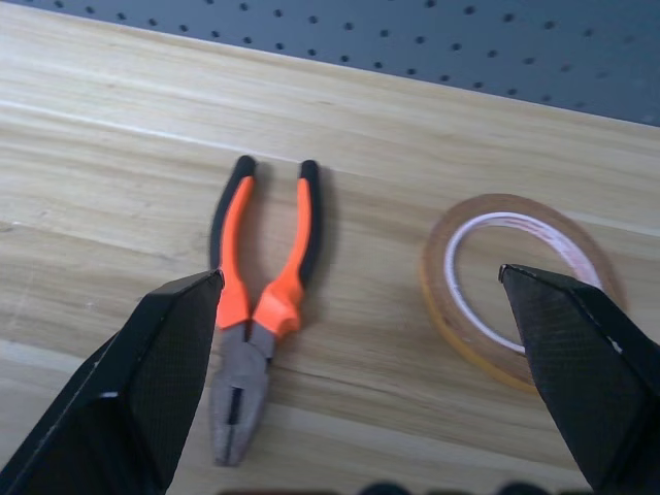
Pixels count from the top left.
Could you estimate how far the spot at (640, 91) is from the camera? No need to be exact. 27 centimetres.
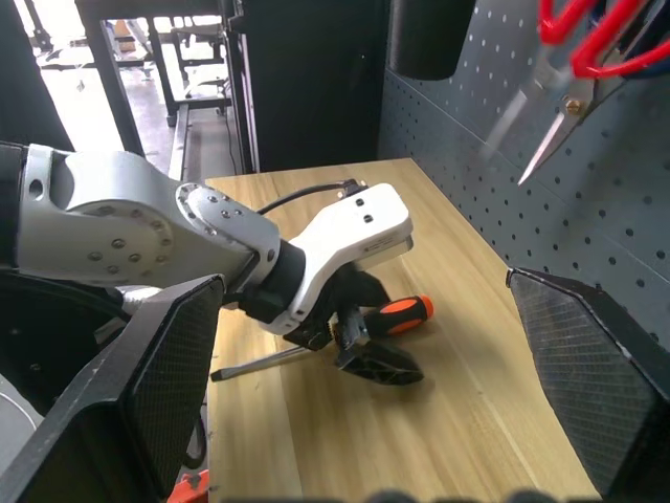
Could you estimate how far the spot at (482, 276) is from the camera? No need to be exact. 41 centimetres.
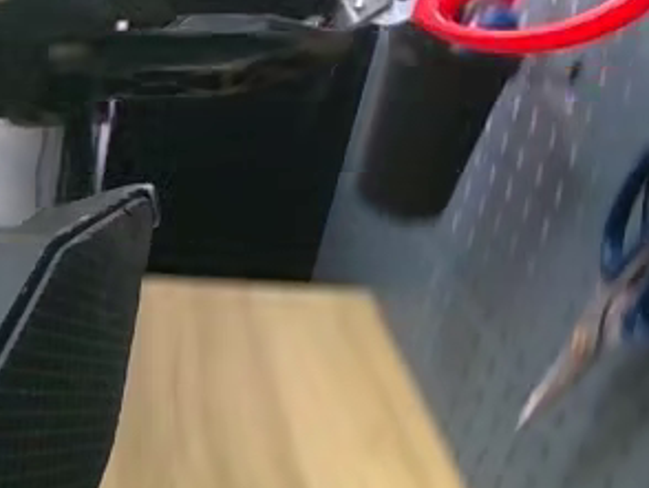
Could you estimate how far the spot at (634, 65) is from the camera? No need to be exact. 40 centimetres.
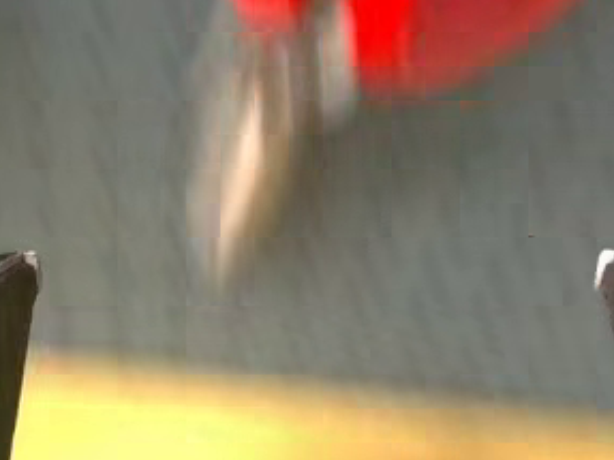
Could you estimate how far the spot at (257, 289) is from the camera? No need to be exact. 32 centimetres.
